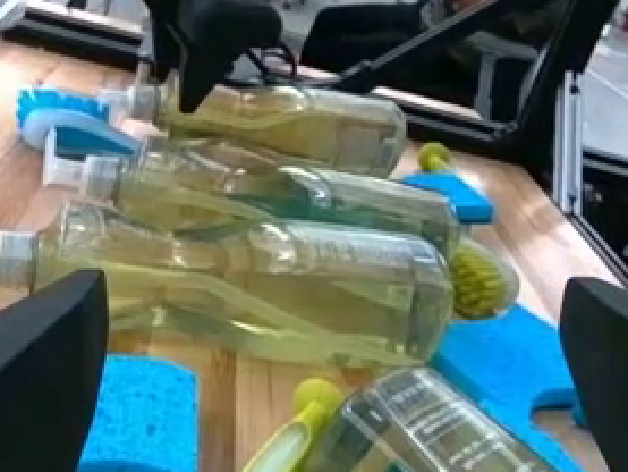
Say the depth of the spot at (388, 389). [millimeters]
311 millimeters.
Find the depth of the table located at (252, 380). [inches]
15.3 inches.
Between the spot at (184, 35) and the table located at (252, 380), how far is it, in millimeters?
230 millimeters.
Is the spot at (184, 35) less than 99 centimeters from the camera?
Yes.
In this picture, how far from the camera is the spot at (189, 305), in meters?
0.380 meters.
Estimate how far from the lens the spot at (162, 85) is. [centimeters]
52.6 centimeters.
